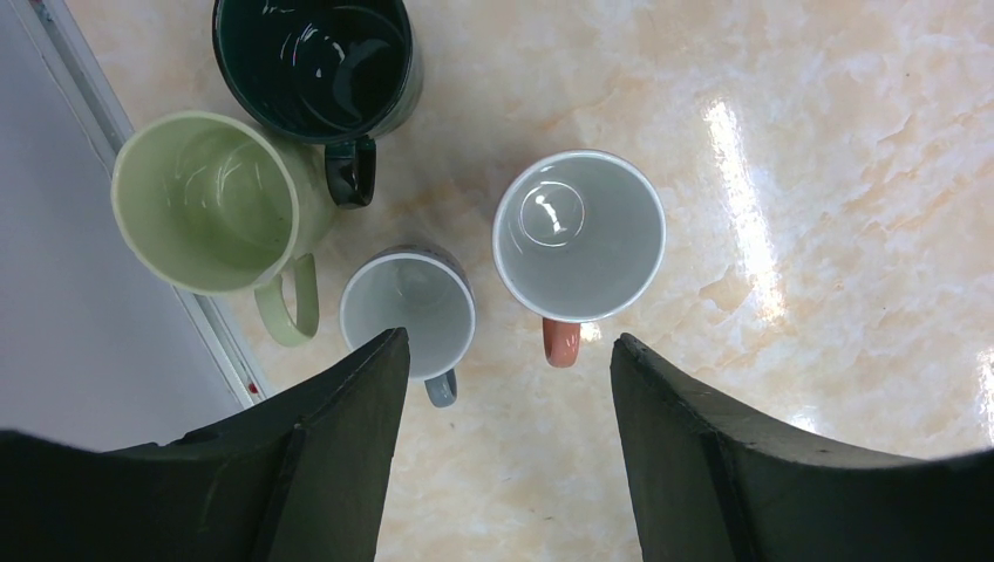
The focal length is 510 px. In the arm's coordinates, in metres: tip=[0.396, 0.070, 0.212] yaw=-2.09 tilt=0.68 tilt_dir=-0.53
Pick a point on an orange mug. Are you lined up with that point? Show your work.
Orange mug: at (581, 219)
Where the gripper would land if it went straight down: (503, 287)
Offset right in the image ≈ 0.051 m
Offset up in the image ≈ 0.025 m
Image right, in the arm's axes = (cos(yaw), sin(yaw)) = (cos(-2.09), sin(-2.09)) = (-0.496, -0.868)
Image up, in the arm's axes = (-sin(yaw), cos(yaw)) = (0.868, -0.496)
Move = offset right × image right + offset up × image up = 0.051 × (-0.496, -0.868) + 0.025 × (0.868, -0.496) = (-0.004, -0.057) m
Goal = tip + move = (0.396, 0.070) + (-0.004, -0.057) = (0.392, 0.013) m
Length of the move = √((-0.004)² + (-0.057)²) = 0.057 m
Lined up (within 0.02 m)? 0.057 ≥ 0.02, so no
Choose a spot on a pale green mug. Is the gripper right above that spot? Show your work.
Pale green mug: at (218, 192)
Where the gripper would land if it went straight down: (503, 287)
Offset right in the image ≈ -0.179 m
Offset up in the image ≈ 0.044 m
Image right, in the arm's axes = (cos(yaw), sin(yaw)) = (cos(-2.09), sin(-2.09)) = (-0.496, -0.868)
Image up, in the arm's axes = (-sin(yaw), cos(yaw)) = (0.868, -0.496)
Move = offset right × image right + offset up × image up = -0.179 × (-0.496, -0.868) + 0.044 × (0.868, -0.496) = (0.127, 0.134) m
Goal = tip + move = (0.396, 0.070) + (0.127, 0.134) = (0.523, 0.204) m
Length of the move = √(0.127² + 0.134²) = 0.185 m
Lined up (within 0.02 m)? 0.185 ≥ 0.02, so no
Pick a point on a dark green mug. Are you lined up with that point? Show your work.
Dark green mug: at (319, 59)
Where the gripper would land if it went straight down: (503, 287)
Offset right in the image ≈ -0.110 m
Offset up in the image ≈ 0.122 m
Image right, in the arm's axes = (cos(yaw), sin(yaw)) = (cos(-2.09), sin(-2.09)) = (-0.496, -0.868)
Image up, in the arm's axes = (-sin(yaw), cos(yaw)) = (0.868, -0.496)
Move = offset right × image right + offset up × image up = -0.110 × (-0.496, -0.868) + 0.122 × (0.868, -0.496) = (0.160, 0.035) m
Goal = tip + move = (0.396, 0.070) + (0.160, 0.035) = (0.556, 0.105) m
Length of the move = √(0.160² + 0.035²) = 0.164 m
Lined up (within 0.02 m)? 0.164 ≥ 0.02, so no
